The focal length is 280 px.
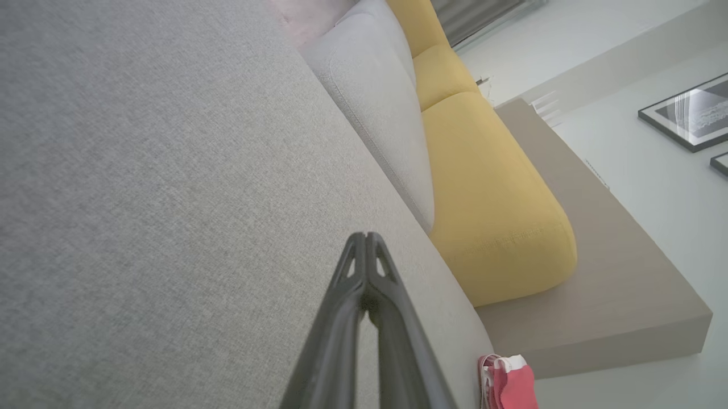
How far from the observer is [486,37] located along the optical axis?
2.87 metres

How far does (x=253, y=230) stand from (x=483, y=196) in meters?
0.83

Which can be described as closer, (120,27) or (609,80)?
(120,27)

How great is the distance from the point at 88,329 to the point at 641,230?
3.998 ft

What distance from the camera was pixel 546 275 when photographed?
805mm

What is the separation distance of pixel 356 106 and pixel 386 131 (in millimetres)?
107

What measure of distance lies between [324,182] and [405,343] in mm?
241

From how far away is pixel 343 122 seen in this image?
0.43 meters

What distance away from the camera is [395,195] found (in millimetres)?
501

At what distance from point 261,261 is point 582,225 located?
115.1 cm

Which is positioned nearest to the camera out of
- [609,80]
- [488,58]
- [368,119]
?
[368,119]

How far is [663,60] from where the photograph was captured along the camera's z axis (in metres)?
1.54

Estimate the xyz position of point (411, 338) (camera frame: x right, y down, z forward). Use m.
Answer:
(0.011, 0.028, 0.062)

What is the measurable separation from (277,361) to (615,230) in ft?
3.73

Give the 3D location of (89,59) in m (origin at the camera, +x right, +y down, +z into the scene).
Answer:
(-0.151, -0.087, 0.143)

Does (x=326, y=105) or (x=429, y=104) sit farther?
(x=429, y=104)

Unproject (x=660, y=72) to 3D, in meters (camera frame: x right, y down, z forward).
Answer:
(1.789, -0.870, 1.566)

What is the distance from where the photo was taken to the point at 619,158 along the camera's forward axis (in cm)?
136.4

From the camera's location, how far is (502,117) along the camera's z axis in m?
1.73

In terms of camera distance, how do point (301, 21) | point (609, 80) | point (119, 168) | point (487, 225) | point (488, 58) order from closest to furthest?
point (119, 168)
point (487, 225)
point (301, 21)
point (609, 80)
point (488, 58)

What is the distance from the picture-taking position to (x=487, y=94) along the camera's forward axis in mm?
2015

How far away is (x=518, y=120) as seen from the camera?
1.61 m

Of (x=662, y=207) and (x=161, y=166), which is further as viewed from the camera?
(x=662, y=207)
